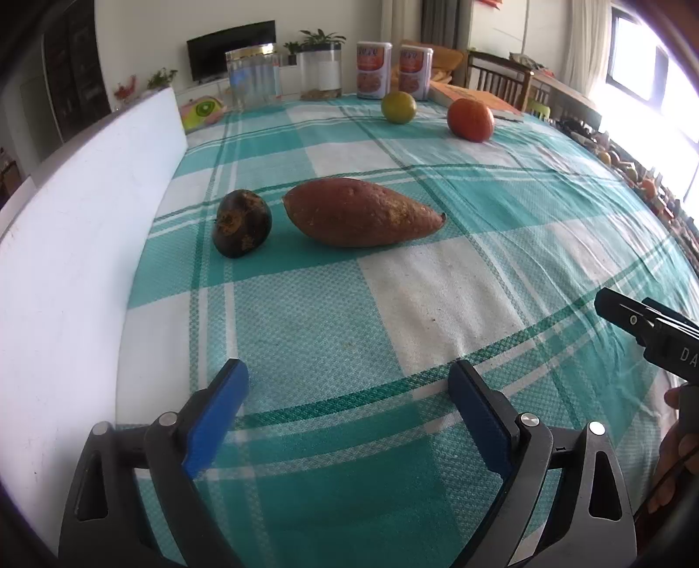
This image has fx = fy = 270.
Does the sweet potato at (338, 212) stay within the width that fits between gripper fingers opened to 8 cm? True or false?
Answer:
True
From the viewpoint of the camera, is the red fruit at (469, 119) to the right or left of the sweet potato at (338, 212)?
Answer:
Right
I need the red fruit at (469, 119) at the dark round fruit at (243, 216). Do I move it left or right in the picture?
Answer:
Left
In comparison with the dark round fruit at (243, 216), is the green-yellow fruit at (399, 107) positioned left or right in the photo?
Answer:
Right
